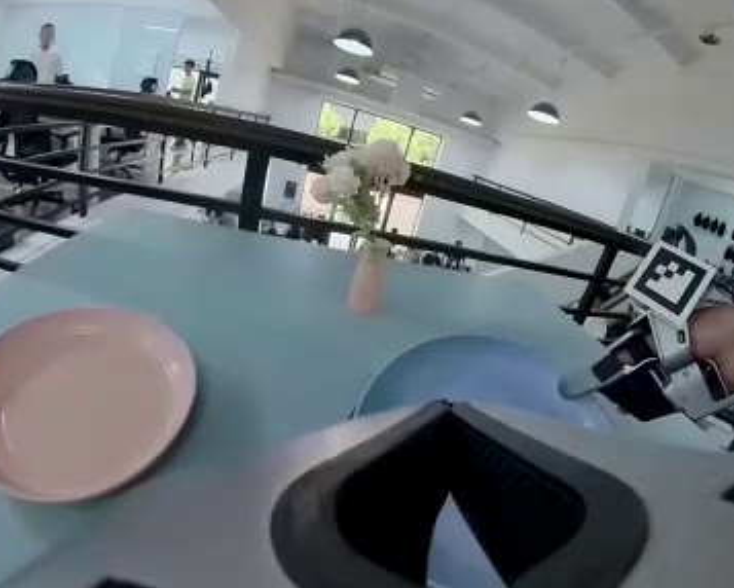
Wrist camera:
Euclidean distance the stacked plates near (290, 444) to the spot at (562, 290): can't see any stacked plates
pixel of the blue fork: not in this picture
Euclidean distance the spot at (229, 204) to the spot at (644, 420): 0.99 metres
